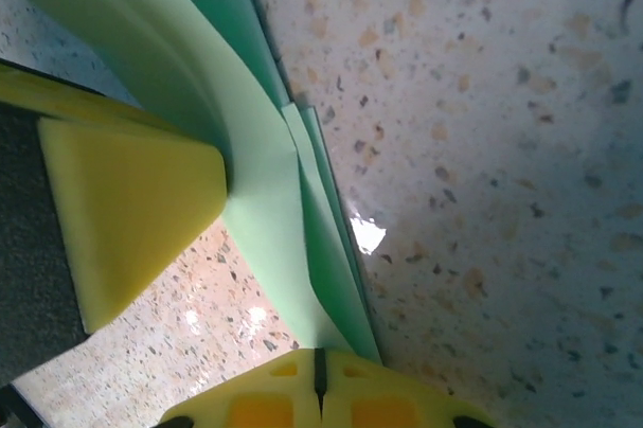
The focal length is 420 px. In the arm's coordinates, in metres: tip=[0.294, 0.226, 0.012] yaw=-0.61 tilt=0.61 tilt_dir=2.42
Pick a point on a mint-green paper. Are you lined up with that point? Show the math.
Mint-green paper: pixel (125, 6)
Spot straight below the gripper: (336, 357)
Error right in the image ≈ -0.047 m
Error up in the image ≈ 0.076 m
Image right, in the arm's axes = (cos(yaw), sin(yaw)) = (cos(-0.61), sin(-0.61)) = (0.820, -0.573)
Image up, in the arm's axes = (-sin(yaw), cos(yaw)) = (0.573, 0.820)
Move = error right · image right + error up · image up = -0.047 · (0.820, -0.573) + 0.076 · (0.573, 0.820) = (0.005, 0.089) m
Target = tip + move = (0.294, 0.226) + (0.005, 0.089) = (0.299, 0.315) m
Distance to move = √(0.005² + 0.089²) = 0.089 m
Lined up (within 0.02 m)? 0.089 ≥ 0.02, so no
